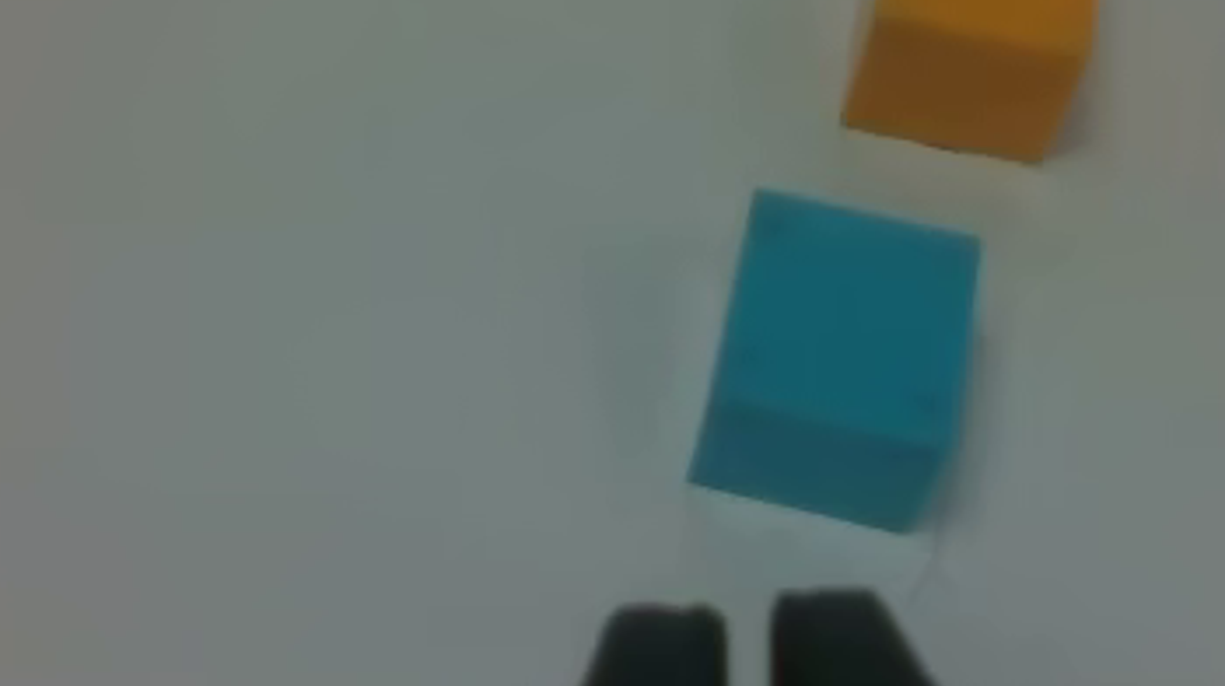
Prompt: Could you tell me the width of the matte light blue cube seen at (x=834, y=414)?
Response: 4.0 cm

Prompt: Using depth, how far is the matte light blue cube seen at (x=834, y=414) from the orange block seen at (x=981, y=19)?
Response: 8.4 cm

